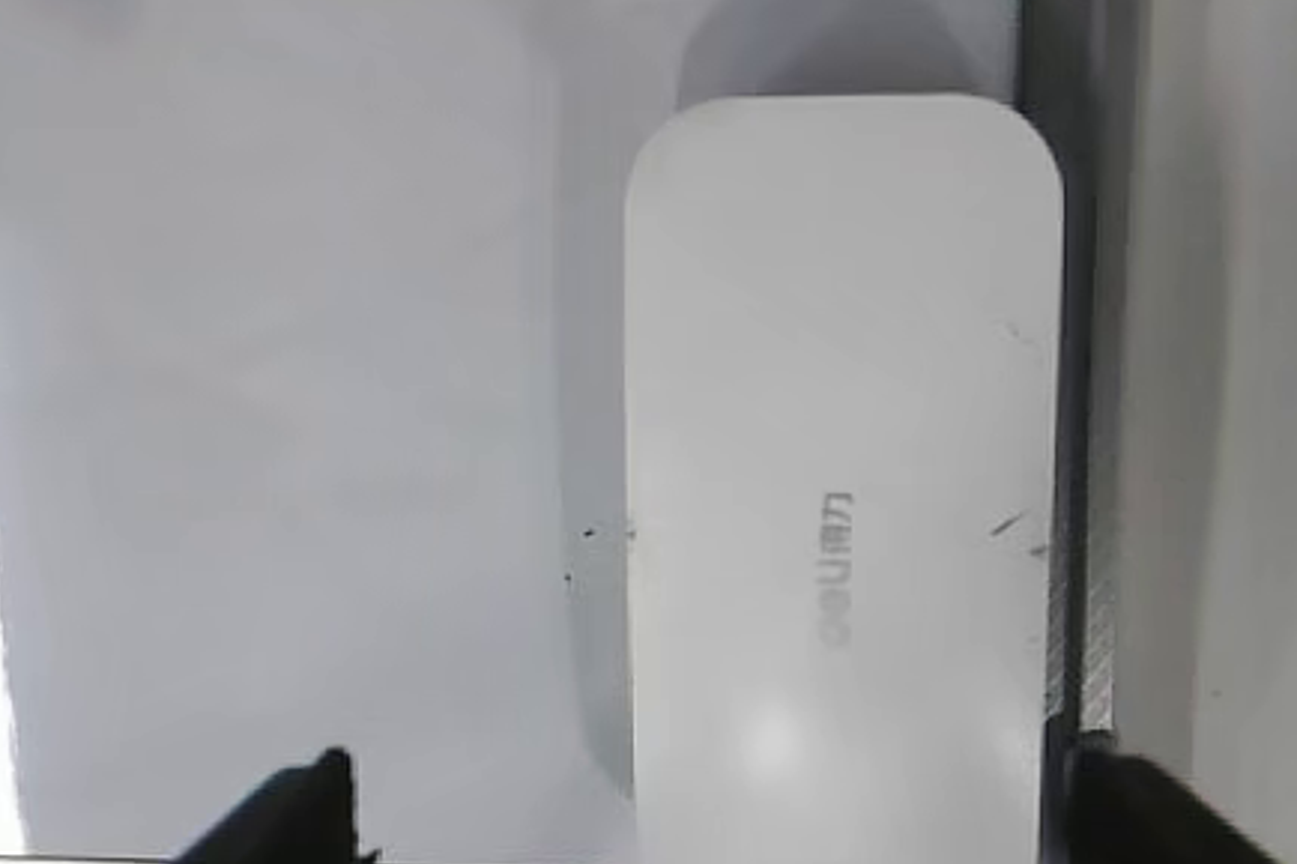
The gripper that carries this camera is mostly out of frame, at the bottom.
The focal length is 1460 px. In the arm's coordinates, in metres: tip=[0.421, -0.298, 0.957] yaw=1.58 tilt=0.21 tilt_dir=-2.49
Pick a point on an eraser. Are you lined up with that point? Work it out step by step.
Eraser: at (844, 530)
Where the gripper would land: (771, 555)
Error right in the picture ≈ 0.011 m
Error up in the picture ≈ 0.004 m
Picture right, in the arm's axes = (cos(yaw), sin(yaw)) = (cos(1.58), sin(1.58)) = (-0.009, 1.000)
Picture up, in the arm's axes = (-sin(yaw), cos(yaw)) = (-1.000, -0.009)
Move = error right × picture right + error up × picture up = 0.011 × (-0.009, 1.000) + 0.004 × (-1.000, -0.009) = (-0.004, 0.011) m
Goal = tip + move = (0.421, -0.298) + (-0.004, 0.011) = (0.417, -0.287) m
Length of the move = √((-0.004)² + 0.011²) = 0.012 m
Lined up (within 0.02 m)? 0.012 < 0.02, so yes
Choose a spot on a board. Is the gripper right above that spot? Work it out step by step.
Board: at (201, 336)
Where the gripper would land: (771, 555)
Error right in the picture ≈ -0.099 m
Error up in the picture ≈ 0.027 m
Picture right, in the arm's axes = (cos(yaw), sin(yaw)) = (cos(1.58), sin(1.58)) = (-0.009, 1.000)
Picture up, in the arm's axes = (-sin(yaw), cos(yaw)) = (-1.000, -0.009)
Move = error right × picture right + error up × picture up = -0.099 × (-0.009, 1.000) + 0.027 × (-1.000, -0.009) = (-0.026, -0.099) m
Goal = tip + move = (0.421, -0.298) + (-0.026, -0.099) = (0.395, -0.397) m
Length of the move = √((-0.026)² + (-0.099)²) = 0.102 m
Lined up (within 0.02 m)? 0.102 ≥ 0.02, so no
